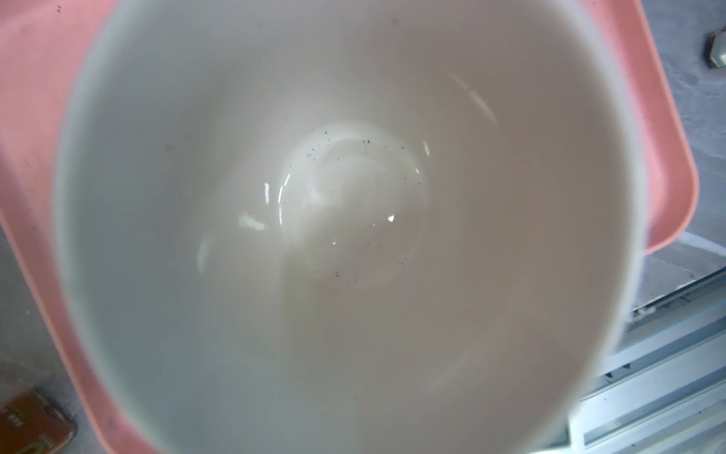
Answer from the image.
Q: i need the depth for point (653,132)
A: 6.2 in
Q: Tell me how far into the scene point (576,440) sits, measured from the camera.
A: 6.0 in
Q: How distant is point (652,325) from point (649,48)?
A: 6.5 in
Q: Please estimate how far point (130,433) lies from point (653,132).
A: 14.5 in
Q: How far does point (653,38) lie from the point of view of this shot?
A: 5.8 in
